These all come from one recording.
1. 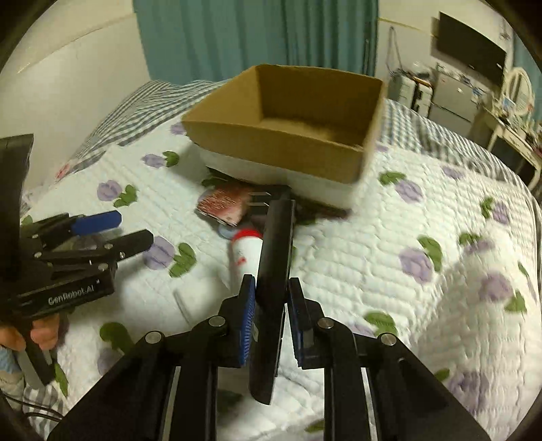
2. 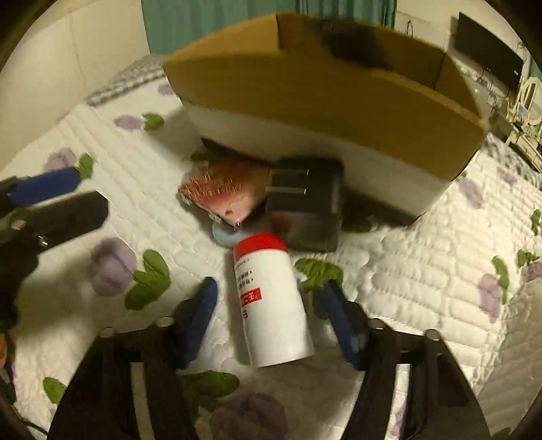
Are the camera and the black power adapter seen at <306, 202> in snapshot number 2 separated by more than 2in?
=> Yes
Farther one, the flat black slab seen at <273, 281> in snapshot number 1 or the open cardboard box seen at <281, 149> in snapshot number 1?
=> open cardboard box
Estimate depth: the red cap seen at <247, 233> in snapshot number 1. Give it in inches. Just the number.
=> 8.9
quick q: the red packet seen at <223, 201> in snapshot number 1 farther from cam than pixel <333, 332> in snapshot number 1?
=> Yes
